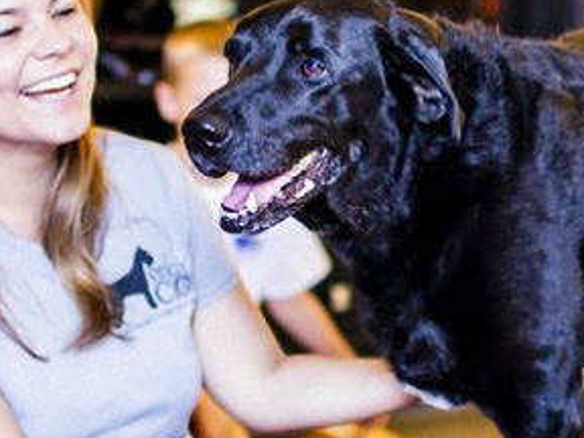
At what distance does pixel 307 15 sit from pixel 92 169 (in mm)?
474

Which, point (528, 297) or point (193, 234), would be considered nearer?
point (528, 297)

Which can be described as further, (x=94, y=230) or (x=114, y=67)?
(x=114, y=67)

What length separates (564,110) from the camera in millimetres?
1666

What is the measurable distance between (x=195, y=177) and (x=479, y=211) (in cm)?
183

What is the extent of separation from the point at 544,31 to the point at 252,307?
9.27ft

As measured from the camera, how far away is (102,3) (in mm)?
3899

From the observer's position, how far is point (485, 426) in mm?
3717

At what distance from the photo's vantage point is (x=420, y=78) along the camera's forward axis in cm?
152

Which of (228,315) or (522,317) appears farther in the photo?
(228,315)

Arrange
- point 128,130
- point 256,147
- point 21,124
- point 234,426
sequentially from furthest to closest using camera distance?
point 128,130 → point 234,426 → point 21,124 → point 256,147

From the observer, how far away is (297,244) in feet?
10.7

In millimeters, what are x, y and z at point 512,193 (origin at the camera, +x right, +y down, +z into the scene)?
(220, -25, 1619)

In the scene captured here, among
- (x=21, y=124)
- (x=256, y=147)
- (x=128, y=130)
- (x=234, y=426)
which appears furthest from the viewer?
(x=128, y=130)

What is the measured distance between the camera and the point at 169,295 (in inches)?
74.7

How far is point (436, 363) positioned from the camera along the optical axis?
1.67 meters

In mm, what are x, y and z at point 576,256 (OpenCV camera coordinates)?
(292, 39, 1659)

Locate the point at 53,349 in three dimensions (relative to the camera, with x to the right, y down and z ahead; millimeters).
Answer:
(-263, 144, 1772)

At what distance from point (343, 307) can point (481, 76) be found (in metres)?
2.57

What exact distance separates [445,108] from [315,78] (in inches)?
5.2

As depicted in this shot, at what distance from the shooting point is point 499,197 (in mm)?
1615

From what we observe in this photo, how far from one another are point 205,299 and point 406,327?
36 centimetres

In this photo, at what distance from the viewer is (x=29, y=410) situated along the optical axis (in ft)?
5.74
